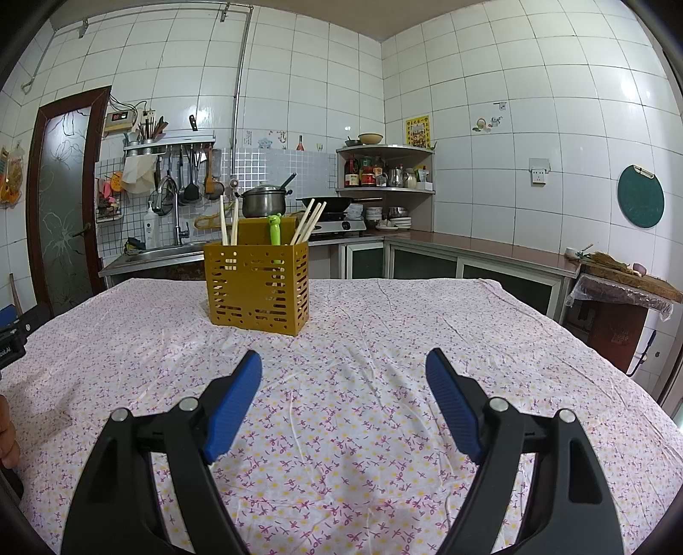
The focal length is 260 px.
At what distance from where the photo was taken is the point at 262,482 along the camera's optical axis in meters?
0.143

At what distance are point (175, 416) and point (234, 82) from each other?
2004 mm

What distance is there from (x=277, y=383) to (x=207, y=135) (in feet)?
5.394

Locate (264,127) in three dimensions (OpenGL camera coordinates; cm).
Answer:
(-53.9, 106.1, -153.9)

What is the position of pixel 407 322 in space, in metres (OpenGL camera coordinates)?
(0.107, -0.068, -0.419)

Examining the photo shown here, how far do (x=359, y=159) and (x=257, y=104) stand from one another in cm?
89.4

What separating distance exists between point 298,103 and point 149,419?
2.099 meters

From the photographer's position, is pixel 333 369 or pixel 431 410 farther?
pixel 333 369

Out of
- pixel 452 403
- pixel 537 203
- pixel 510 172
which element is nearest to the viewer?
pixel 452 403

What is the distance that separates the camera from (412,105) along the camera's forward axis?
5.953 ft

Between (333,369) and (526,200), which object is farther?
(526,200)

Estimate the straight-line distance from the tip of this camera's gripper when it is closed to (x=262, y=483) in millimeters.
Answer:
126

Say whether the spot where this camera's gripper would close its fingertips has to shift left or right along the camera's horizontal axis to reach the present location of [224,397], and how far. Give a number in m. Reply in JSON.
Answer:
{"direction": "left", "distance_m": 0.041}

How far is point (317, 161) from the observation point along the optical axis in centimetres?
184.0

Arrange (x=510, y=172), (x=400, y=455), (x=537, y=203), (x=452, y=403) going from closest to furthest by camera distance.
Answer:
(x=452, y=403)
(x=400, y=455)
(x=537, y=203)
(x=510, y=172)

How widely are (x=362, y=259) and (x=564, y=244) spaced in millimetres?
1267

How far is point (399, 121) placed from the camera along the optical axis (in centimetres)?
197.8

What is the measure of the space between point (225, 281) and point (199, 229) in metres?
1.295

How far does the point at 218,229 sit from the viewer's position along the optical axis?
152.1 cm

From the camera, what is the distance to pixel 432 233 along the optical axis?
5.963 feet

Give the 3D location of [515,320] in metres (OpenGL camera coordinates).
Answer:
(0.308, -0.071, -0.393)

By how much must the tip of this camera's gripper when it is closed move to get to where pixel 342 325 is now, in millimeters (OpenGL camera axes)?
(-2, -33, -277)

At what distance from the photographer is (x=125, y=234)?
1179 mm

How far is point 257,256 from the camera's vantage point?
0.356 m

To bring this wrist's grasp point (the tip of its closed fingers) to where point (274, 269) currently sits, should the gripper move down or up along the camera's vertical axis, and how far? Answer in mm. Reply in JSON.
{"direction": "up", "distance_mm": 53}

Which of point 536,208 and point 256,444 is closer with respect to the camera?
point 256,444

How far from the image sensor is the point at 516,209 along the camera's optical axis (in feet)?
4.454
